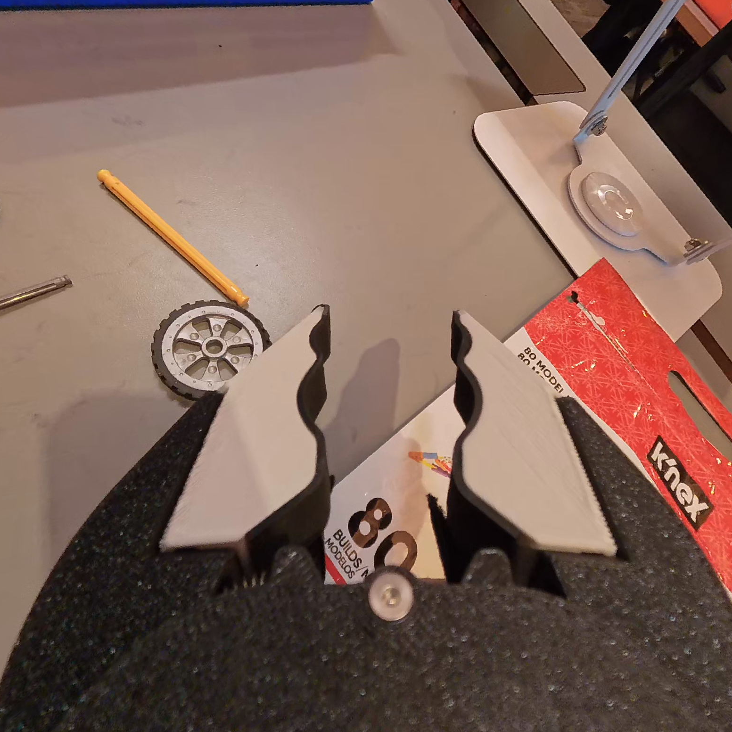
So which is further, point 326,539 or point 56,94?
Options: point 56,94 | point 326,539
point 56,94
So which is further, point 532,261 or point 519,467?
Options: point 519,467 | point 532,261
point 532,261
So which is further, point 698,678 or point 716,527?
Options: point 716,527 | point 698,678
point 716,527
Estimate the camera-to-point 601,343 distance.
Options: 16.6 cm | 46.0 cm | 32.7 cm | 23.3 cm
23.3 cm
